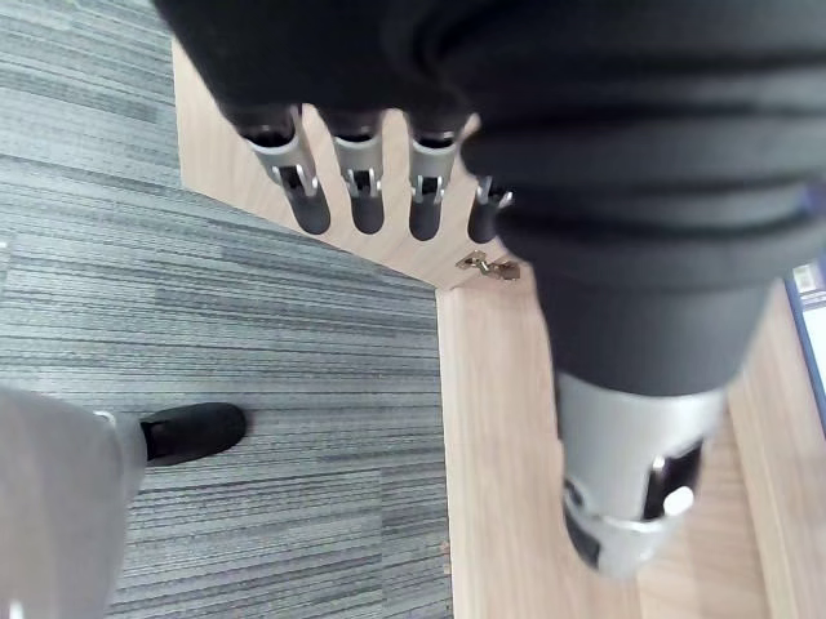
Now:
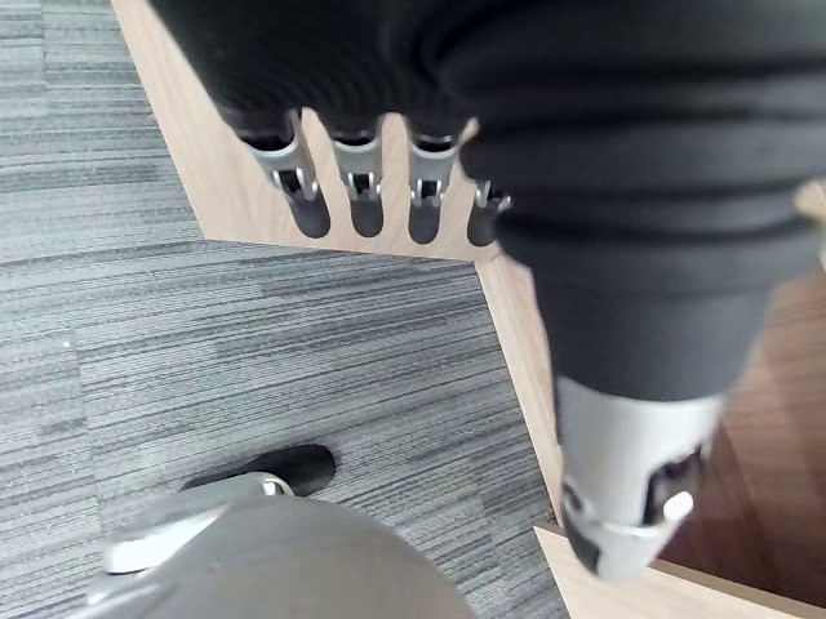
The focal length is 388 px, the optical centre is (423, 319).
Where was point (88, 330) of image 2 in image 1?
[30, 238]
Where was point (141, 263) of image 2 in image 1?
[109, 191]
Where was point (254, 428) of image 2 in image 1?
[170, 384]
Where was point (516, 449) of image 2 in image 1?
[429, 475]
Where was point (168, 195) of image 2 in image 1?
[159, 139]
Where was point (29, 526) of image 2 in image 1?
out of view
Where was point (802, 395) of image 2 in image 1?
hidden
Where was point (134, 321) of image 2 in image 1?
[81, 244]
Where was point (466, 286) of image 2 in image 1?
[422, 309]
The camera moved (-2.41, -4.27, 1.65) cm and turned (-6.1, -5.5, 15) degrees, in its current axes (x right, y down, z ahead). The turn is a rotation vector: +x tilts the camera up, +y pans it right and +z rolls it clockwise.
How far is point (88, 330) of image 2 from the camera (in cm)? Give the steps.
Same point in image 1: (30, 238)
Lens distortion: small
Without the rotation = (30, 238) rotated by (6.1, 5.5, -15) degrees = (83, 297)
Shift in y = 297 − 330 = -33 px
Pixels from centre = 297 − 319 = -22 px
Depth = (focal length × move down − pixels from centre × move ahead) / shift = (388 × (-4.27) − (-22) × 1.65) / (-33) = (-1656.76 − (-36.3)) / (-33) = -1620.46 / (-33) = 49.1 cm
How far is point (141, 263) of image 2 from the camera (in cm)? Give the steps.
Same point in image 1: (109, 191)
Lens distortion: small
Without the rotation = (109, 191) rotated by (6.1, 5.5, -15) degrees = (132, 234)
Shift in y = 234 − 263 = -29 px
Pixels from centre = 234 − 319 = -85 px
Depth = (focal length × move down − pixels from centre × move ahead) / shift = (388 × (-4.27) − (-85) × 1.65) / (-29) = (-1656.76 − (-140.25)) / (-29) = -1516.51 / (-29) = 52.3 cm
